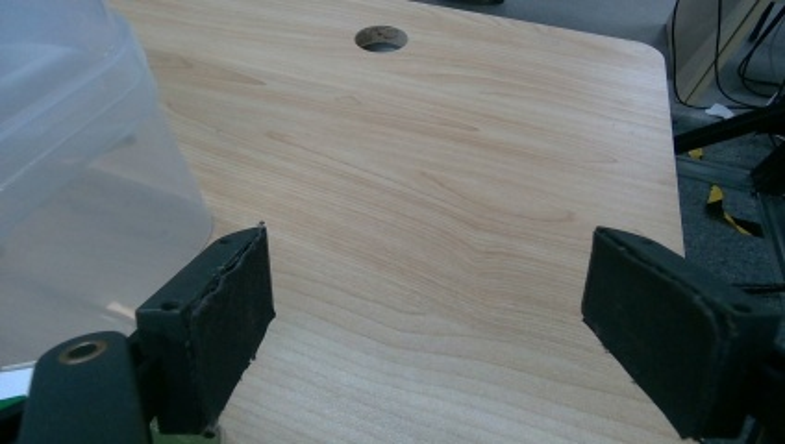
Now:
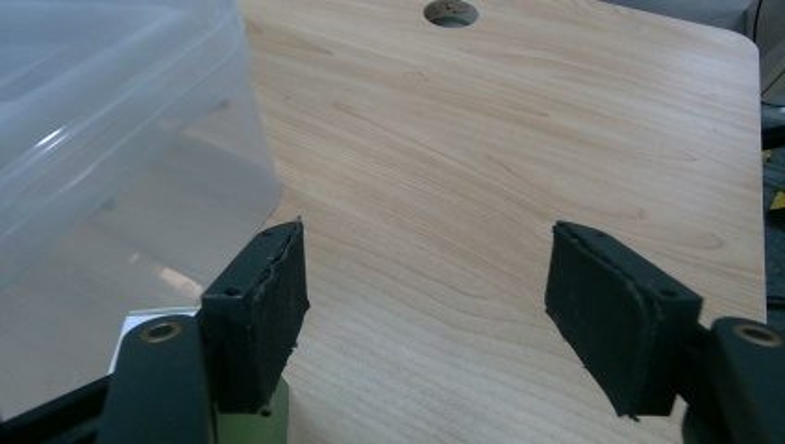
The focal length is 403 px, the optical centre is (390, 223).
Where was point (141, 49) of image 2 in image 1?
[21, 87]
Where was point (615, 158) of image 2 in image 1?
[543, 165]
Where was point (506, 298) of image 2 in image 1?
[444, 312]
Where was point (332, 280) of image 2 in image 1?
hidden
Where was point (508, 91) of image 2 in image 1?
[438, 109]
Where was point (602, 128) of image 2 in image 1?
[529, 138]
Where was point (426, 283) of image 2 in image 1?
[363, 305]
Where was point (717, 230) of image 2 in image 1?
[640, 226]
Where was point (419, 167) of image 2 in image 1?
[353, 189]
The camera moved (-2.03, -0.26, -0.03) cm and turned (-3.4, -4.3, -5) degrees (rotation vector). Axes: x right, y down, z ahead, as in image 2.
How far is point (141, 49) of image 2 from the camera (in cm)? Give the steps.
Match in image 1: (21, 87)
Lens distortion: small
Corrected for the turn = (21, 87) rotated by (3.4, 4.3, 5) degrees = (79, 40)
Shift in x = 79 − 141 = -62 px
Pixels from centre = 79 − 390 = -311 px
Depth = (focal length × move right − pixels from centre × move ahead) / shift = (403 × (-2.03) − (-311) × (-0.03)) / (-62) = (-818.09 − 9.33) / (-62) = -827.42 / (-62) = 13.3 cm
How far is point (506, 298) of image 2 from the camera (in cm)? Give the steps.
Match in image 1: (444, 312)
Lens distortion: small
Corrected for the turn = (444, 312) rotated by (3.4, 4.3, 5) degrees = (467, 294)
Shift in x = 467 − 506 = -39 px
Pixels from centre = 467 − 390 = 77 px
Depth = (focal length × move right − pixels from centre × move ahead) / shift = (403 × (-2.03) − 77 × (-0.03)) / (-39) = (-818.09 − (-2.31)) / (-39) = -815.78 / (-39) = 20.9 cm
